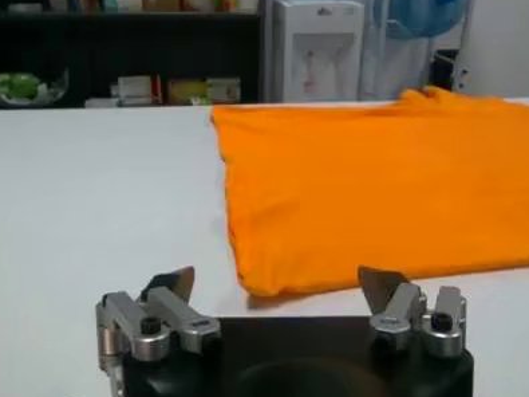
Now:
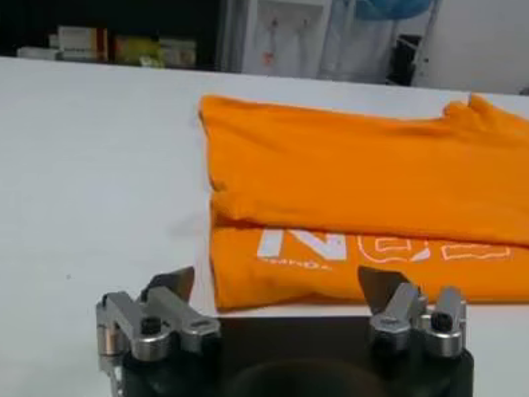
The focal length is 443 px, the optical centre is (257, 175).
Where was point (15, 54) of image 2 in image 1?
[83, 105]
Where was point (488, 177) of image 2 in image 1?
[485, 171]
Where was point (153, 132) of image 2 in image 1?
[198, 156]
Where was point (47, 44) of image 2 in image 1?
[109, 94]
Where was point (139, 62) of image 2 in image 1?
[190, 102]
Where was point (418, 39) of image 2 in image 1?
[454, 53]
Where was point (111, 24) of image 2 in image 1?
[163, 71]
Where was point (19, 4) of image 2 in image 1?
[84, 62]
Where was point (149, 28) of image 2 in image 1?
[197, 71]
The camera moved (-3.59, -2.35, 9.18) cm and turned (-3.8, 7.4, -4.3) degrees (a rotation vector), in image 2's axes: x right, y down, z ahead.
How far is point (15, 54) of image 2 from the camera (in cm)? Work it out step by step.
In image 1: (83, 105)
Lens distortion: small
With the camera's turn undone = (83, 105) rotated by (3.8, -7.4, 4.3) degrees = (17, 53)
Parallax in x = 17 - 15 = 2 px, too small to triangulate
Depth ≈ 161.0 cm
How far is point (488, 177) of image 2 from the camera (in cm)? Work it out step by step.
In image 1: (485, 171)
Lens distortion: small
With the camera's turn undone = (485, 171) rotated by (3.8, -7.4, 4.3) degrees = (418, 157)
Parallax in x = 418 - 488 = -70 px
Pixels from centre = 418 - 257 = 161 px
Depth = (focal length × move right - pixels from centre × move ahead) / parallax = (443 × (-3.59) - 161 × 9.18) / (-70) = (-1590.37 - 1477.98) / (-70) = -3068.35 / (-70) = 43.8 cm
